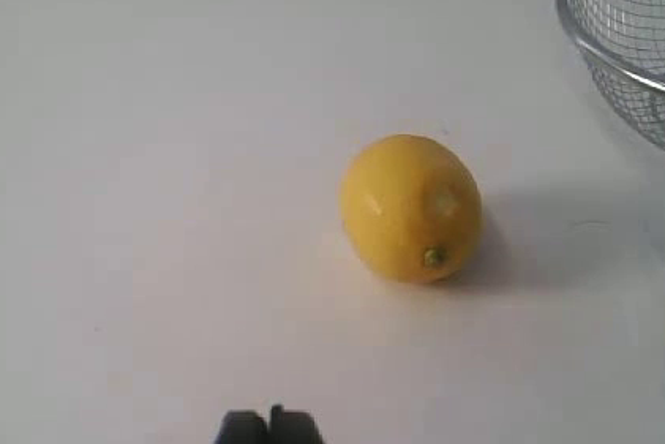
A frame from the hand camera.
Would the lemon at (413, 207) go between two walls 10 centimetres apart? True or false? True
